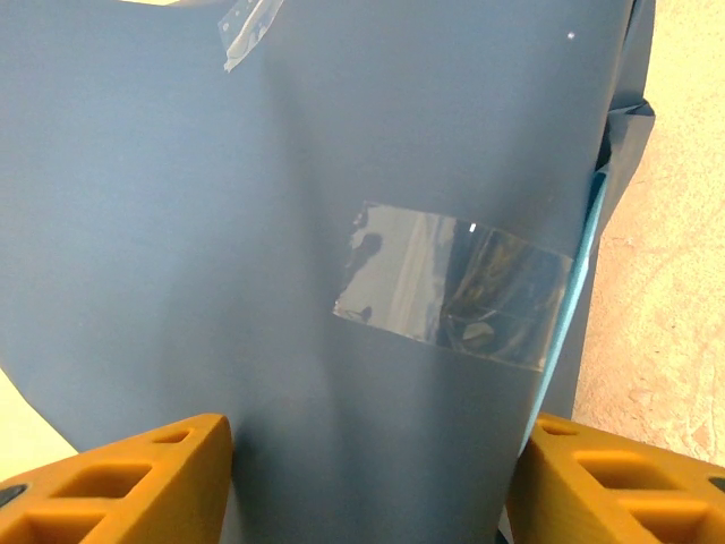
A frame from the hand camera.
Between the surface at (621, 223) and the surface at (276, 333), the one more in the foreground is the surface at (276, 333).
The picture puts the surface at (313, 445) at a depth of 8.1 centimeters.
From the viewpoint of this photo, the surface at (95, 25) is 14.2 centimeters away.
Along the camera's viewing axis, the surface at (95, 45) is 14.1 centimeters out.
